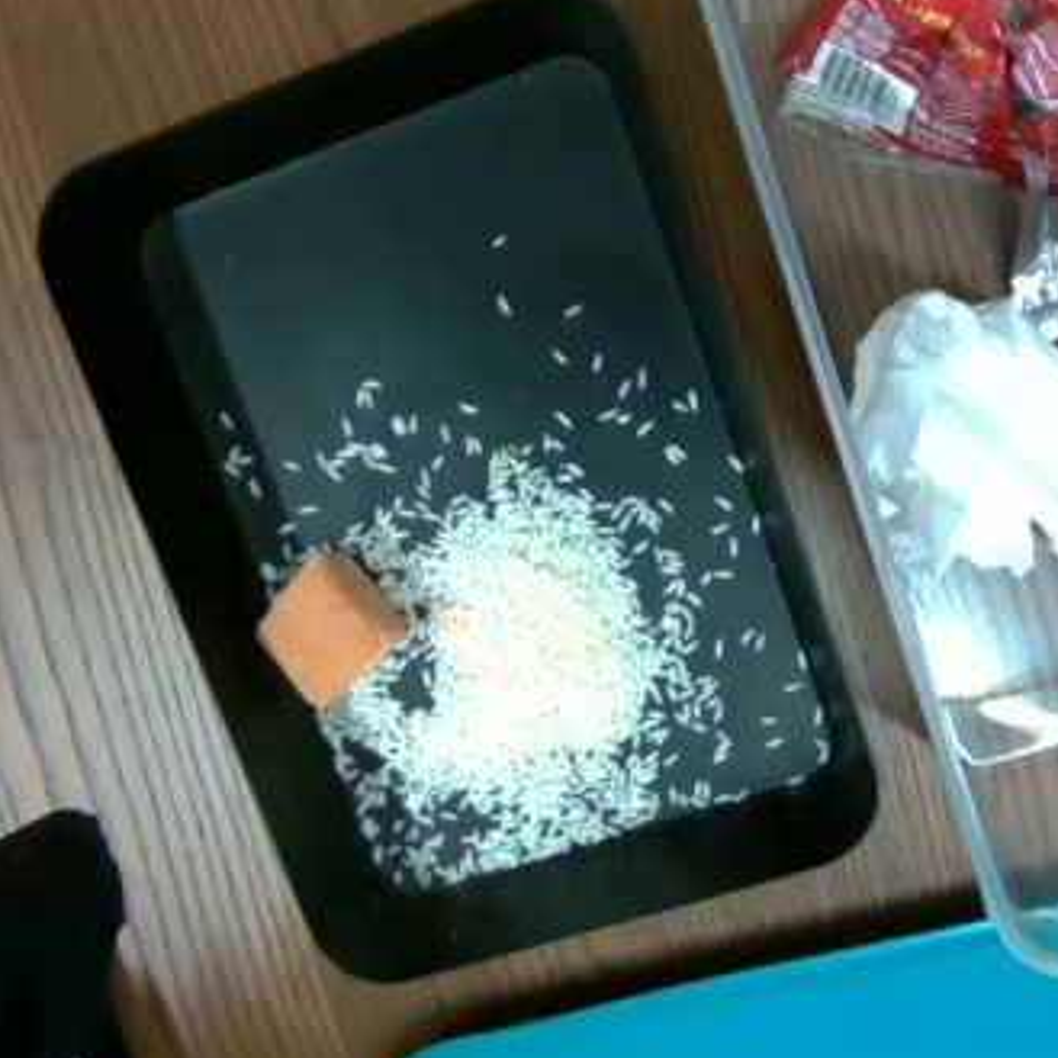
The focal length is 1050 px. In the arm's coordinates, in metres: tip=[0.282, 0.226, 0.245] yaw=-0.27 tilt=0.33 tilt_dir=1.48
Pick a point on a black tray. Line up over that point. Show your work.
Black tray: pixel (178, 229)
Where the gripper would land: (657, 507)
Error right in the picture ≈ -0.157 m
Error up in the picture ≈ 0.088 m
Picture right, in the arm's axes = (cos(yaw), sin(yaw)) = (cos(-0.27), sin(-0.27)) = (0.964, -0.267)
Picture up, in the arm's axes = (-sin(yaw), cos(yaw)) = (0.267, 0.964)
Move = error right × picture right + error up × picture up = -0.157 × (0.964, -0.267) + 0.088 × (0.267, 0.964) = (-0.128, 0.127) m
Goal = tip + move = (0.282, 0.226) + (-0.128, 0.127) = (0.154, 0.353) m
Distance to move = √((-0.128)² + 0.127²) = 0.180 m
Lined up to begin with (within 0.02 m)? 0.180 ≥ 0.02, so no
